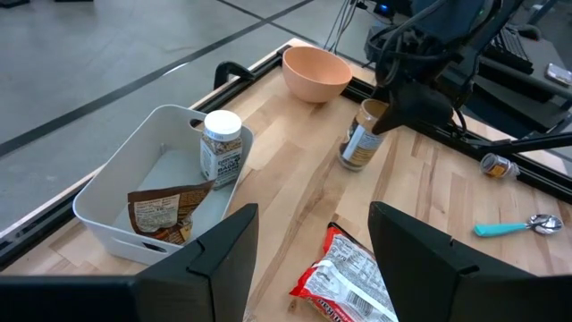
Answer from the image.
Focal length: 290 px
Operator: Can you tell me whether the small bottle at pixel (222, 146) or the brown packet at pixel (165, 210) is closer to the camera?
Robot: the brown packet
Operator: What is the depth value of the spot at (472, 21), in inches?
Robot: 11.2 in
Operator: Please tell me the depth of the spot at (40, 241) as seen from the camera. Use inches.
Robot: 12.5 in
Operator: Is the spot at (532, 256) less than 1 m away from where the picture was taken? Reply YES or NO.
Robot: YES
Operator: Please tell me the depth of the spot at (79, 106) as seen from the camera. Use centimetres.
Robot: 165.7 cm
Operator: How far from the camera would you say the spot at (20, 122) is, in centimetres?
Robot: 148.9 cm
